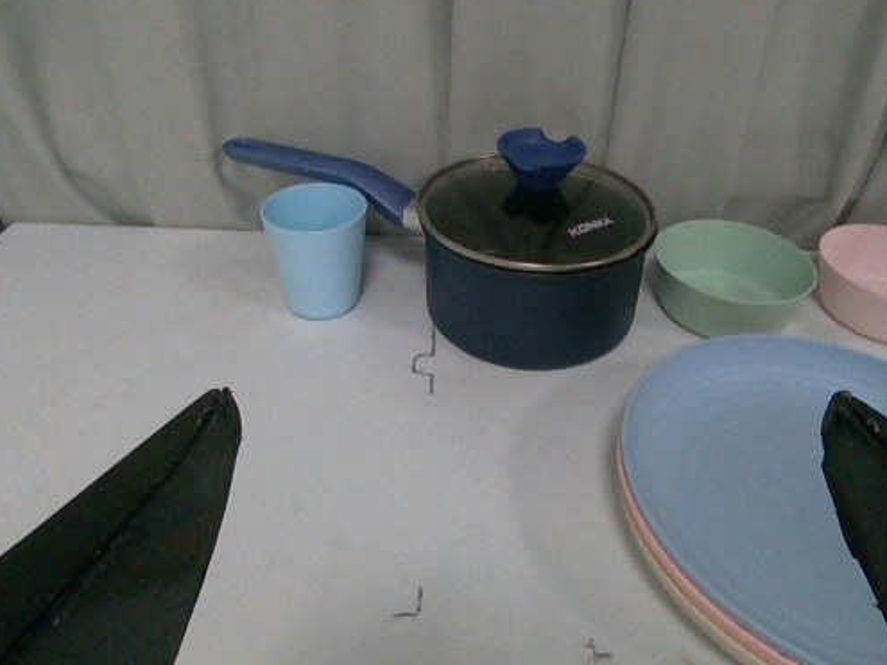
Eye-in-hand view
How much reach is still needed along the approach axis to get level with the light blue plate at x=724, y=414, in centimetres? 25.7 cm.
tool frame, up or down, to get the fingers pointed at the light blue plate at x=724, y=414 Down.
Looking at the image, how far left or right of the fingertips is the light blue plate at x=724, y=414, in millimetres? 164 mm to the right.
